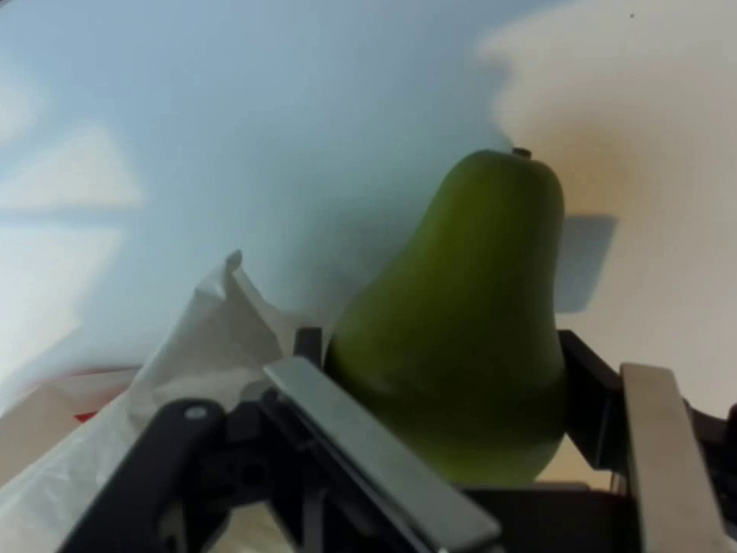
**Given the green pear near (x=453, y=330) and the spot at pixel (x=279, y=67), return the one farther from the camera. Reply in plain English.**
It's the spot at pixel (x=279, y=67).

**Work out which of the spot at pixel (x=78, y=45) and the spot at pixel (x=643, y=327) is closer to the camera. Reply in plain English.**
The spot at pixel (x=78, y=45) is closer.

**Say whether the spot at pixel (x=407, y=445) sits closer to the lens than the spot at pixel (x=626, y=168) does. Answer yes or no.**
Yes

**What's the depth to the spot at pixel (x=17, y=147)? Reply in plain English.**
About 0.159 m.

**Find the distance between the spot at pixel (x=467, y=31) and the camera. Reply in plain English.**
Around 0.153 m.

